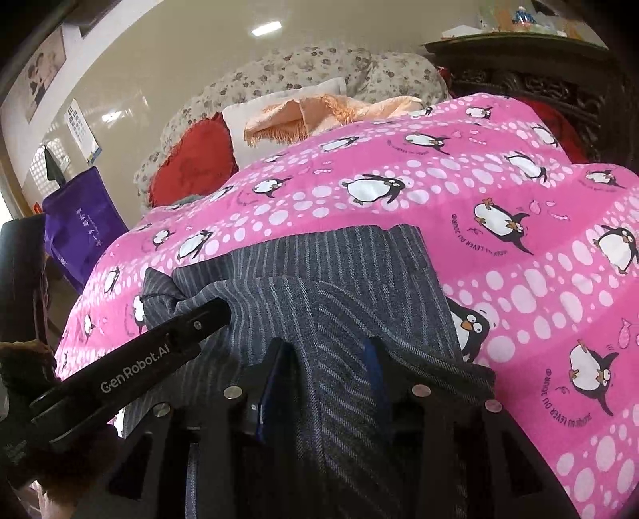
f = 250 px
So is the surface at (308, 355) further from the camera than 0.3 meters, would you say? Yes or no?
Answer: No
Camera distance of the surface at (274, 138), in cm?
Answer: 59.0
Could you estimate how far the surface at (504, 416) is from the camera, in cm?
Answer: 5.5
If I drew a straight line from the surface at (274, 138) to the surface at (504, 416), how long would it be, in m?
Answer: 0.720
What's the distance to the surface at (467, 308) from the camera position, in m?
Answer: 0.129
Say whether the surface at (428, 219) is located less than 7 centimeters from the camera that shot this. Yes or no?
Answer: No
